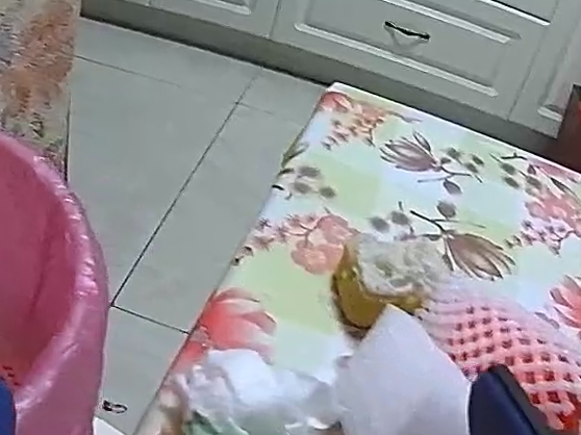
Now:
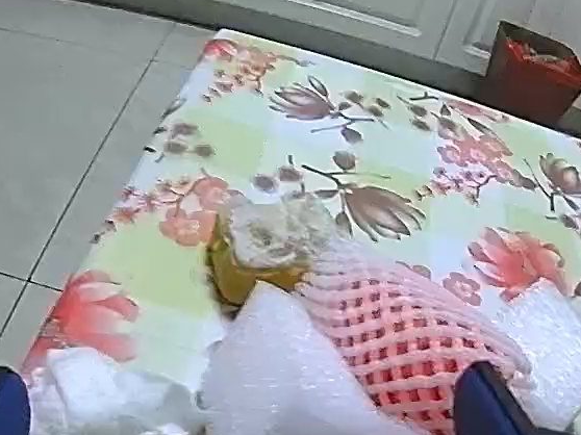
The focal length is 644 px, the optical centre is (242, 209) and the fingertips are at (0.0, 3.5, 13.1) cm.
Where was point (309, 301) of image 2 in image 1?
[427, 323]
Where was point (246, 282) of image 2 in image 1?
[373, 306]
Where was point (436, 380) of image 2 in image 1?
[536, 387]
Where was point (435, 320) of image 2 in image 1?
[537, 339]
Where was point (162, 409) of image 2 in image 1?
[310, 403]
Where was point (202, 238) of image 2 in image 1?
[328, 267]
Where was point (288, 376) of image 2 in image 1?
[418, 380]
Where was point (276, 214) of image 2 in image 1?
[395, 251]
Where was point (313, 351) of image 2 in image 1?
[437, 362]
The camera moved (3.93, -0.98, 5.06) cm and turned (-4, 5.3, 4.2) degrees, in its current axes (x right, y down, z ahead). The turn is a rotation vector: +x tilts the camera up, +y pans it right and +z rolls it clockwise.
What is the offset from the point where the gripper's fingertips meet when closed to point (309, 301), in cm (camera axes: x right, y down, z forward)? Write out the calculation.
In image 1: (427, 323)
Lens distortion: too large to triangulate
Estimated depth ~ 28.0 cm
Right of the camera = (x - centre x) * depth / focal length = (309 - 242) * 28.0 / 644 = 2.9 cm
Down from the camera = (y - centre y) * depth / focal length = (301 - 209) * 28.0 / 644 = 4.0 cm
From the fingertips = (right, down, depth) - fingertips = (2.9, 4.0, 28.0) - (0.0, 3.5, 13.1) = (2.9, 0.5, 14.9) cm
Would closing now pinch that exact spot? no
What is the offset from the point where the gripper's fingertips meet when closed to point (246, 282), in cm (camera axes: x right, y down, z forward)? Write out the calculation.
In image 1: (373, 306)
Lens distortion: small
Corrected for the turn = (373, 306) rotated by (4, -5.3, -4.2) degrees = (316, 252)
Parallax in x = 316 - 246 = 70 px
Pixels from centre = 316 - 242 = 74 px
Depth = (focal length * move right - pixels from centre * move ahead) / parallax = (644 * 3.93 - 74 * 5.06) / 70 = (2530.92 - 374.44) / 70 = 2156.48 / 70 = 30.8 cm
Right of the camera = (x - centre x) * depth / focal length = (246 - 242) * 30.8 / 644 = 0.2 cm
Down from the camera = (y - centre y) * depth / focal length = (282 - 209) * 30.8 / 644 = 3.5 cm
From the fingertips = (right, down, depth) - fingertips = (0.2, 3.5, 30.8) - (0.0, 3.5, 13.1) = (0.2, 0.0, 17.7) cm
Would closing now pinch that exact spot? no
